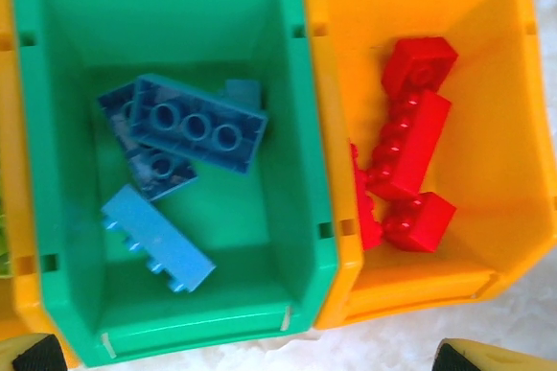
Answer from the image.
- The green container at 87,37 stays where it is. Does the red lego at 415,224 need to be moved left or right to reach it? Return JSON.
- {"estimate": "left"}
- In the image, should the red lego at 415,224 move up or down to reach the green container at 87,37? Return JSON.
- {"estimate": "up"}
